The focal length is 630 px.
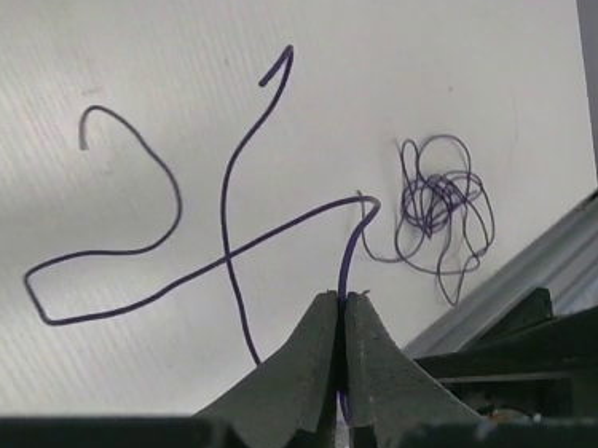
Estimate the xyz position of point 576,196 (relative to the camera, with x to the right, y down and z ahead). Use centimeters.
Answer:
(30.6, -3.0, 66.8)

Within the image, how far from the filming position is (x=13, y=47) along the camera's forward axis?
1.035ft

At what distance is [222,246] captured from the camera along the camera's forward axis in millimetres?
399

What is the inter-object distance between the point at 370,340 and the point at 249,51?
31.6 cm

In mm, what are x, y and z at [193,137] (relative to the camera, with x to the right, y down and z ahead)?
(-62, -51, 378)

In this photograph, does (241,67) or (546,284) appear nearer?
(241,67)

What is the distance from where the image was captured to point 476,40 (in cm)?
52.8

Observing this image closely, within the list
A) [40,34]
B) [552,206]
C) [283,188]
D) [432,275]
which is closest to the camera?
[40,34]

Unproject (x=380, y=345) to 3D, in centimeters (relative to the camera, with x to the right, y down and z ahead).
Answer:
(1.4, 2.1, 10.6)

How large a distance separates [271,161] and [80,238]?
130 millimetres

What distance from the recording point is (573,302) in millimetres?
682

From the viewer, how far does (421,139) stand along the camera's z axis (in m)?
0.500

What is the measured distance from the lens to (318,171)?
17.26 inches

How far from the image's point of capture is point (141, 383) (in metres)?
0.375

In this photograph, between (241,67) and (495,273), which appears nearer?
(241,67)

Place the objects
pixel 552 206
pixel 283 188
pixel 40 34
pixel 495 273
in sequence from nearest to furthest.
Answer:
1. pixel 40 34
2. pixel 283 188
3. pixel 495 273
4. pixel 552 206

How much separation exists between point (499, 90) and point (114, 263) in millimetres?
377

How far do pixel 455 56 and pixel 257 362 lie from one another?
0.968ft

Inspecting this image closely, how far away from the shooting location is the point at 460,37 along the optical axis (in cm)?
51.6

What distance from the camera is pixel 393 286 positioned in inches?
19.60

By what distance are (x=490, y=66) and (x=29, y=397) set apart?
0.440 m

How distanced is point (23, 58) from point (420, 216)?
0.312 m
